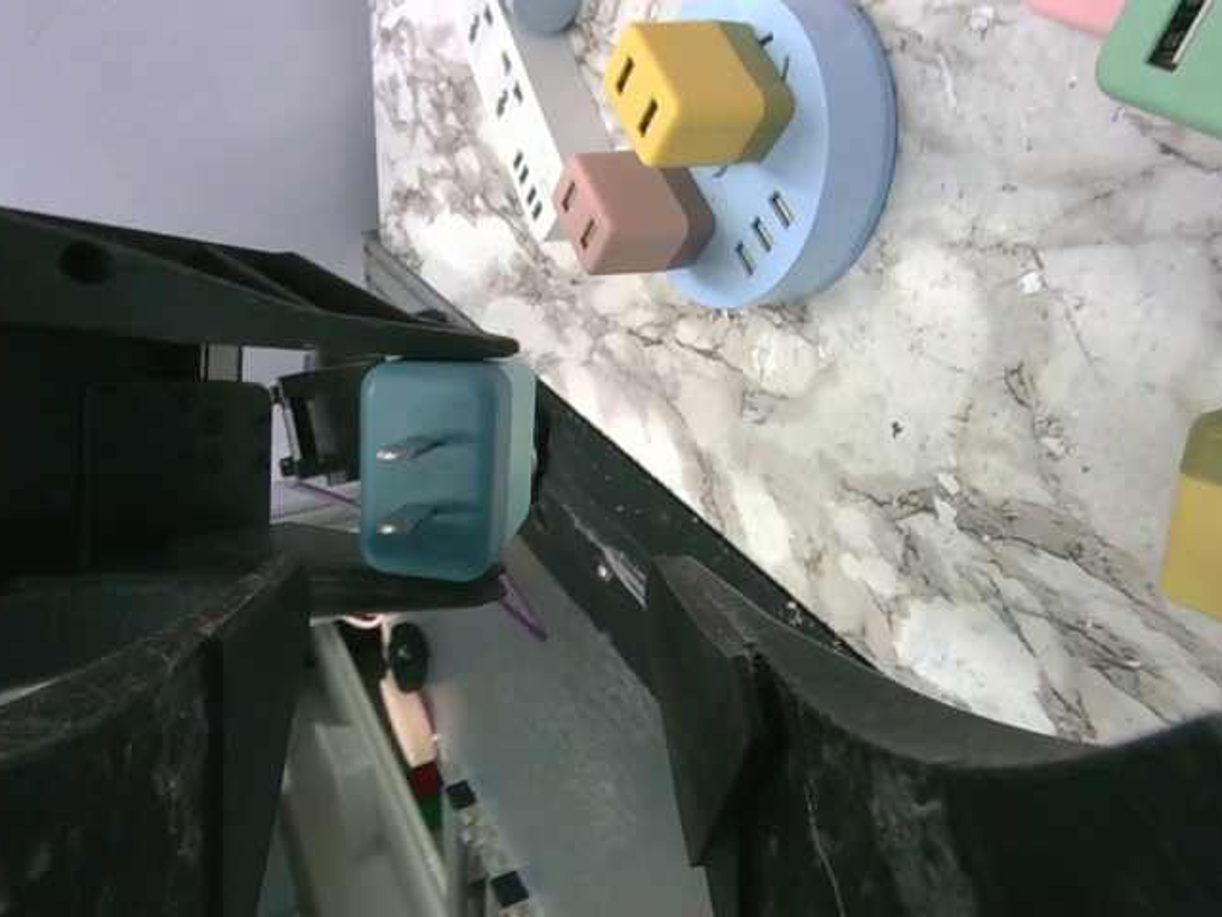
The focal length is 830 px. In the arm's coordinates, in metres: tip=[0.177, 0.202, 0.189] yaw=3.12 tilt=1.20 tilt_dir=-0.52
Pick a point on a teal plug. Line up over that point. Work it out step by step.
Teal plug: at (449, 411)
Going straight down, the gripper lands at: (1104, 419)
Error right in the image ≈ -0.015 m
Error up in the image ≈ 0.024 m
Image right, in the arm's axes = (cos(yaw), sin(yaw)) = (cos(3.12), sin(3.12)) = (-1.000, 0.022)
Image up, in the arm's axes = (-sin(yaw), cos(yaw)) = (-0.022, -1.000)
Move = error right × image right + error up × image up = -0.015 × (-1.000, 0.022) + 0.024 × (-0.022, -1.000) = (0.014, -0.024) m
New position = tip + move = (0.177, 0.202) + (0.014, -0.024) = (0.191, 0.178) m
Distance to move = √(0.014² + (-0.024)²) = 0.028 m
Lined up already (within 0.02 m)? 0.028 ≥ 0.02, so no
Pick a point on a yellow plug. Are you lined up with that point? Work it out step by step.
Yellow plug: at (701, 100)
Going straight down, the gripper lands at: (1104, 419)
Error right in the image ≈ -0.097 m
Error up in the image ≈ 0.077 m
Image right, in the arm's axes = (cos(yaw), sin(yaw)) = (cos(3.12), sin(3.12)) = (-1.000, 0.022)
Image up, in the arm's axes = (-sin(yaw), cos(yaw)) = (-0.022, -1.000)
Move = error right × image right + error up × image up = -0.097 × (-1.000, 0.022) + 0.077 × (-0.022, -1.000) = (0.095, -0.079) m
New position = tip + move = (0.177, 0.202) + (0.095, -0.079) = (0.272, 0.123) m
Distance to move = √(0.095² + (-0.079)²) = 0.124 m
Lined up (within 0.02 m)? 0.124 ≥ 0.02, so no
